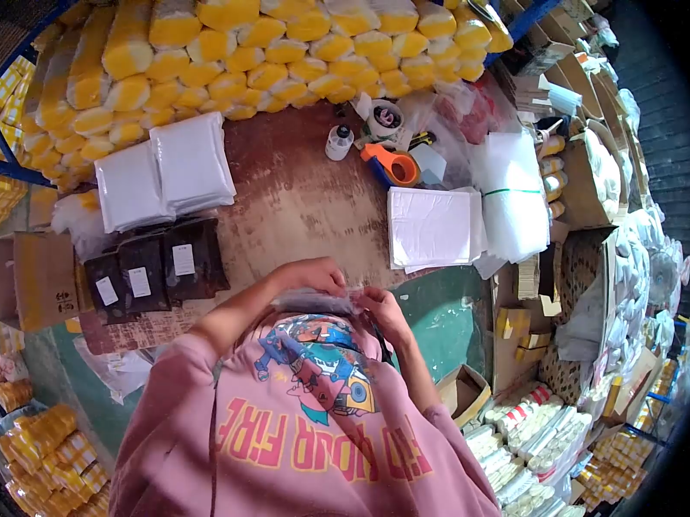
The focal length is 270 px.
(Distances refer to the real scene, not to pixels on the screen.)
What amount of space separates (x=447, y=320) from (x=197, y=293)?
4.629 ft

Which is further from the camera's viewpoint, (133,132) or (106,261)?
(106,261)

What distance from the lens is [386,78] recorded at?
58.7cm

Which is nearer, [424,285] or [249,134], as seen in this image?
[249,134]

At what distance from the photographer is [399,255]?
66.0cm

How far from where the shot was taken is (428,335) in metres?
1.504

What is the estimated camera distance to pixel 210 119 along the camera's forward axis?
1.565ft

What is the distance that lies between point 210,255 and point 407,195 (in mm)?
512

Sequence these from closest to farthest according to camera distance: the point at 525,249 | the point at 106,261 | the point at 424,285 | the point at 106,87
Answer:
the point at 106,87, the point at 106,261, the point at 525,249, the point at 424,285

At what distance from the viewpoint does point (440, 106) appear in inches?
26.05

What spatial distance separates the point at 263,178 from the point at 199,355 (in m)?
0.498

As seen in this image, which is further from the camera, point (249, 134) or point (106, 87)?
point (249, 134)

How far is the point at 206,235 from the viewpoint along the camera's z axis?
57.0 centimetres

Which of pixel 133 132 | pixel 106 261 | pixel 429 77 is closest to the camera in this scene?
pixel 133 132

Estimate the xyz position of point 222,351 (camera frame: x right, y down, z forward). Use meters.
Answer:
(-0.164, 0.130, 0.321)

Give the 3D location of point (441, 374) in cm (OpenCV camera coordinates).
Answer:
(63.6, 73.6, 151.2)

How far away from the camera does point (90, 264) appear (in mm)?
440

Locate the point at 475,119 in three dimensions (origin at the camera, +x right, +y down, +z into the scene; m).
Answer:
(0.424, -0.427, 0.682)

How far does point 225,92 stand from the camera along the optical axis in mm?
472

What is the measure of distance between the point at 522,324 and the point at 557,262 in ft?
1.513

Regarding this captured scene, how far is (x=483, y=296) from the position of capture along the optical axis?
149.1cm

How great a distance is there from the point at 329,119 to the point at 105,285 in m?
0.759

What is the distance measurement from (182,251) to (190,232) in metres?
0.049
